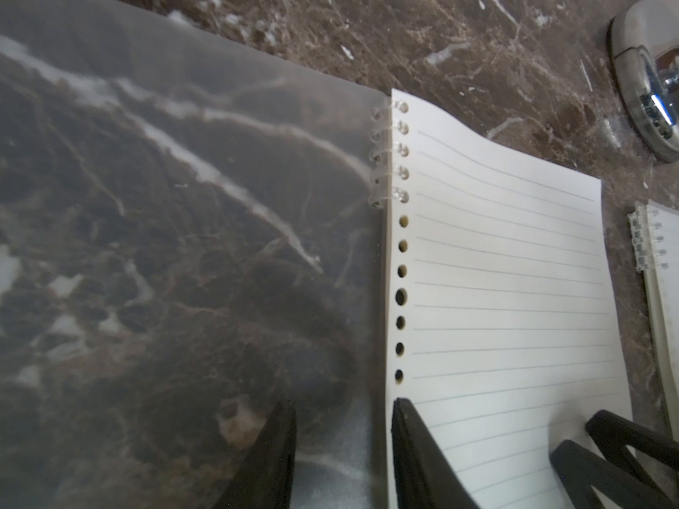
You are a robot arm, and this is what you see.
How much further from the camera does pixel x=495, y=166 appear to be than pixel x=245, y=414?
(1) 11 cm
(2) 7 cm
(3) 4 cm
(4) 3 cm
(2)
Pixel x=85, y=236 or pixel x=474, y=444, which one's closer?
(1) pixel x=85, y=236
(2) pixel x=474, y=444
(1)
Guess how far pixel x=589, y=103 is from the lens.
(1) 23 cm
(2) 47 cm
(1)
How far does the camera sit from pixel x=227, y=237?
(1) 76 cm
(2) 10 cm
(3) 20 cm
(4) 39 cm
(2)
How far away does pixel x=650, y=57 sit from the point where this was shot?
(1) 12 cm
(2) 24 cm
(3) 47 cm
(2)
